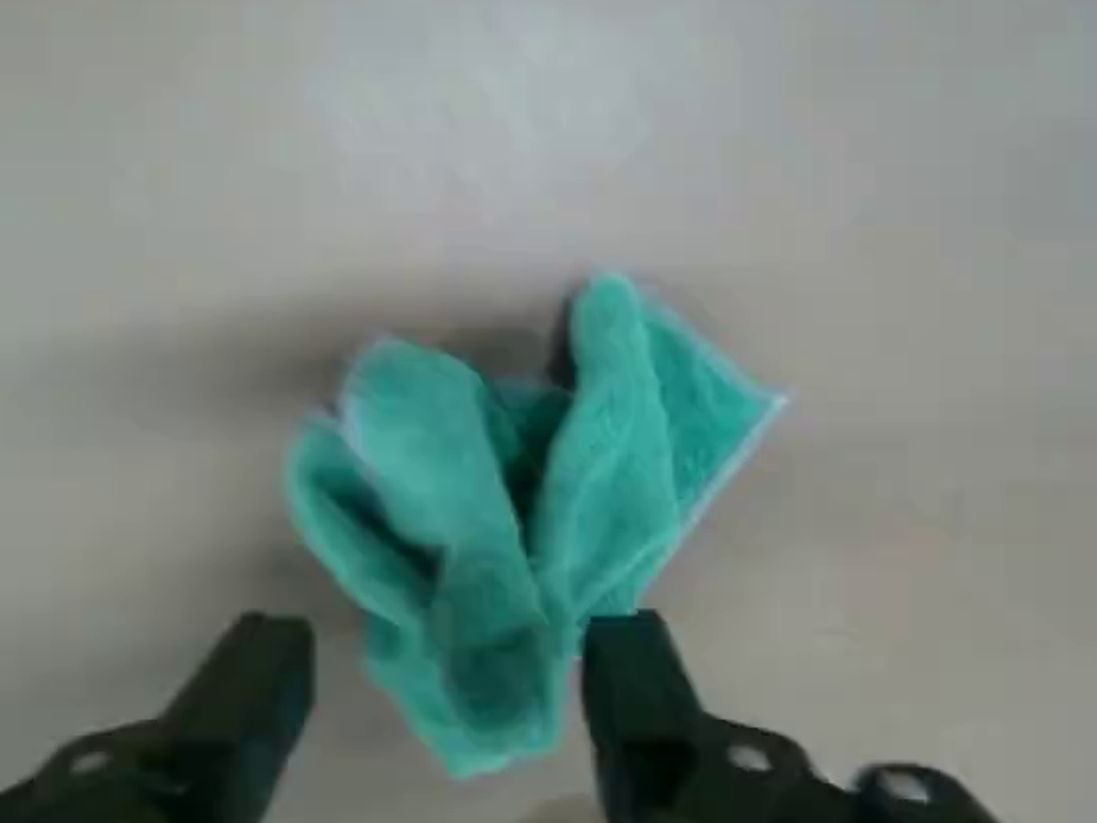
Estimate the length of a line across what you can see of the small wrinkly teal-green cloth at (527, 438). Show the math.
Physical size: about 13.6 cm
Endpoints: (371, 674), (630, 285)
Size in pixels = sqrt((630 - 371)^2 + (674 - 285)^2) = 467 px
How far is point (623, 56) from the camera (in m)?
0.214
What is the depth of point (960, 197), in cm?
22.9
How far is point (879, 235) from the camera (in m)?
0.230
